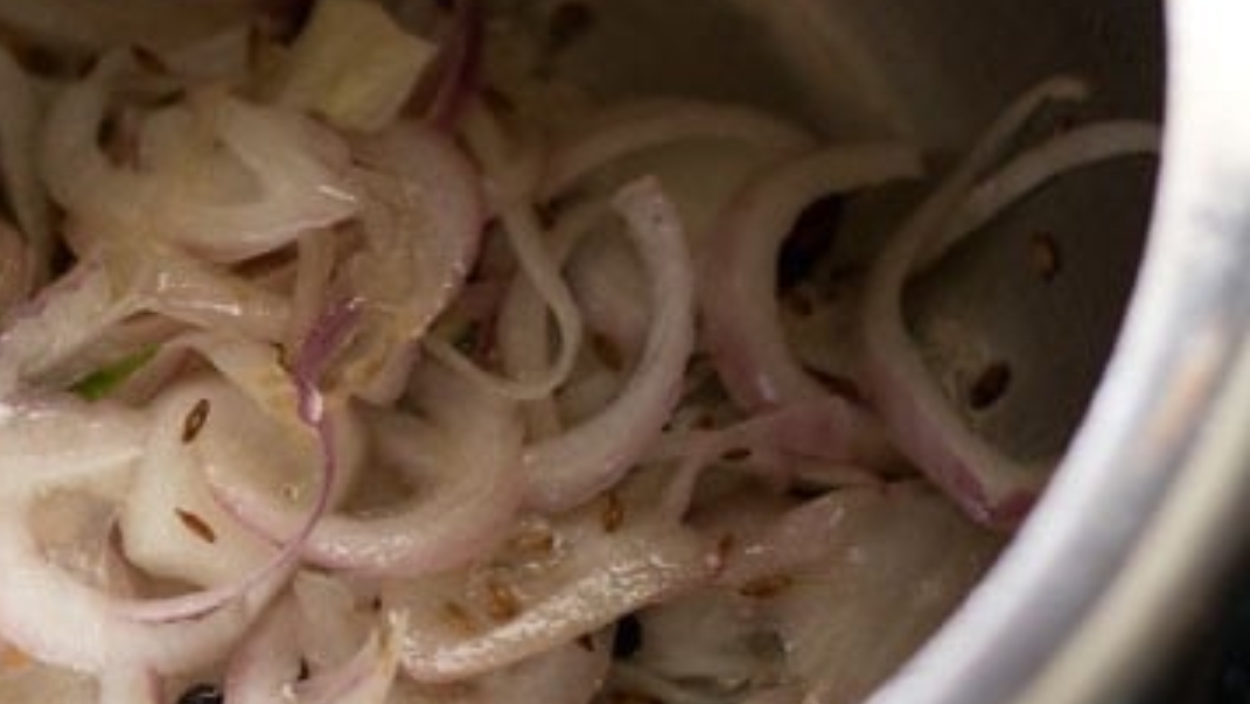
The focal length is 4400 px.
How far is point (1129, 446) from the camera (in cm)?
32.0
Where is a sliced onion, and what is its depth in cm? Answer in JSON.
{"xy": [898, 352], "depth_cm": 39.5}
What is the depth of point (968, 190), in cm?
40.8
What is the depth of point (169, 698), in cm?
37.9
